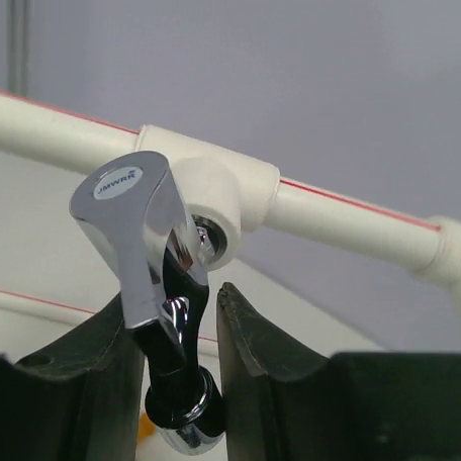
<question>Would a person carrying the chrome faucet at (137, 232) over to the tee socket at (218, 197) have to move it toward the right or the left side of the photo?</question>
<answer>right</answer>
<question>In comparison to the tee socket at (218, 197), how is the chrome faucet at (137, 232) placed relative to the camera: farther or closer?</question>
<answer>closer</answer>
